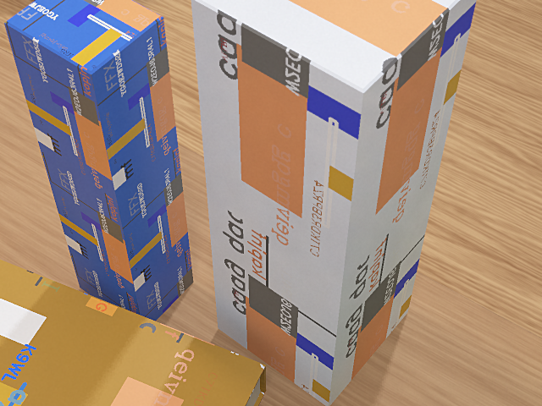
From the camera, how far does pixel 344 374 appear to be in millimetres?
450

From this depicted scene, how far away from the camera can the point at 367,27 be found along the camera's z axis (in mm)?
306

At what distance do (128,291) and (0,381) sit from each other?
0.071 m

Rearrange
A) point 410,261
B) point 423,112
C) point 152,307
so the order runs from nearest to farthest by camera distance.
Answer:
1. point 423,112
2. point 410,261
3. point 152,307

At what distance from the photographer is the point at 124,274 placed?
0.446 m

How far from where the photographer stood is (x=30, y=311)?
460 mm

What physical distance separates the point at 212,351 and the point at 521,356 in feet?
0.508

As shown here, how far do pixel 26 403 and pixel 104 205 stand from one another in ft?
0.327

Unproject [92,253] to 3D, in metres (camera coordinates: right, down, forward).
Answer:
(-0.085, 0.024, 0.455)

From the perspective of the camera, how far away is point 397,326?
0.487m

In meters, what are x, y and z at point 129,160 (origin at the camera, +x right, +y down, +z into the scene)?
(-0.058, -0.017, 0.389)

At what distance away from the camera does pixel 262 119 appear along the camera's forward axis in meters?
0.335

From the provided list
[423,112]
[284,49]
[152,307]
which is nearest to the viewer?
[284,49]

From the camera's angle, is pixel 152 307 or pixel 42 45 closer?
pixel 42 45

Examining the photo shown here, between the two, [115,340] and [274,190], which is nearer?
[274,190]

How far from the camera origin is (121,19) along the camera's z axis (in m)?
0.357

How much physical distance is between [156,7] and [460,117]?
0.633 metres

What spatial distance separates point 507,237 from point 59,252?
1133mm

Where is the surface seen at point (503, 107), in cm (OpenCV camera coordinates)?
(41.6, -17.0, 171.0)

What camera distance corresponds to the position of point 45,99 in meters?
0.377

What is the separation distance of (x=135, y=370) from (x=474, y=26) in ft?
5.022

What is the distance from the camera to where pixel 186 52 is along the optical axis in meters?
1.797

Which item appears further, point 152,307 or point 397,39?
point 152,307
